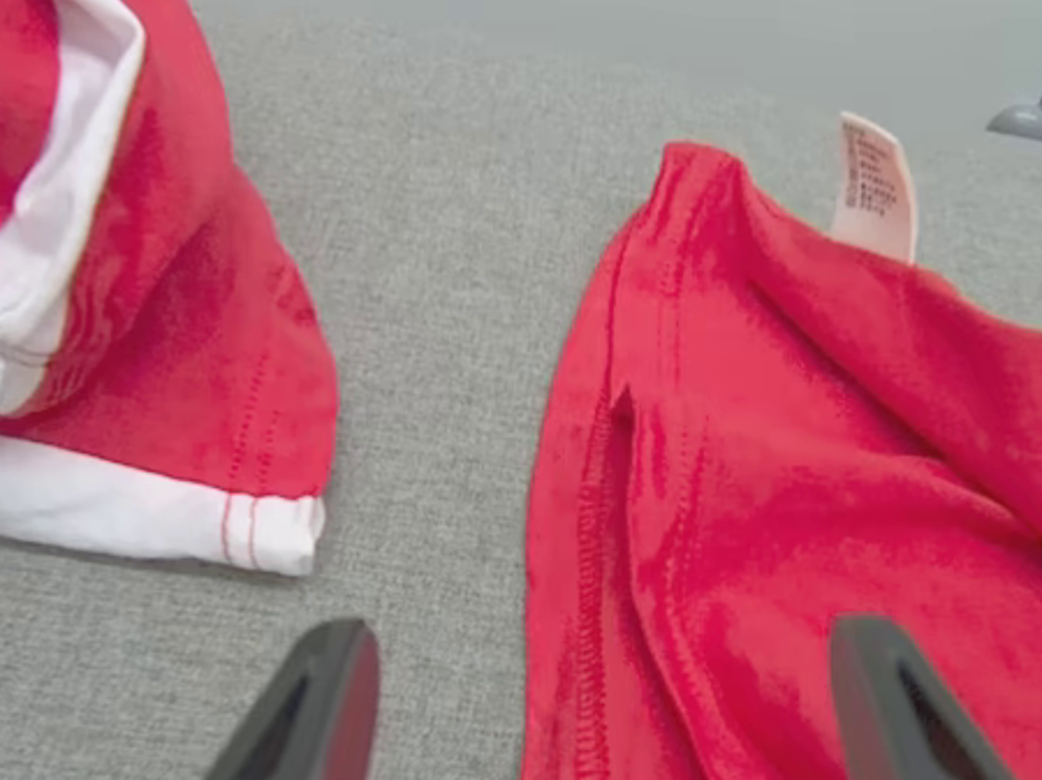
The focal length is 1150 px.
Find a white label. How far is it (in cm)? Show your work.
Pixel: (874, 225)
Opposite edges: (871, 252), (884, 130)
Apparent span = sqrt((884 - 871)^2 + (252 - 130)^2) = 123 px
Actual span: about 2.9 cm
Depth = focal length * actual span / apparent span = 1150 * 2.9 / 123 = 27.1 cm
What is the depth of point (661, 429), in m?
0.230
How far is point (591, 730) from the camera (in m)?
0.197
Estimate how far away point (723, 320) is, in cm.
28.3
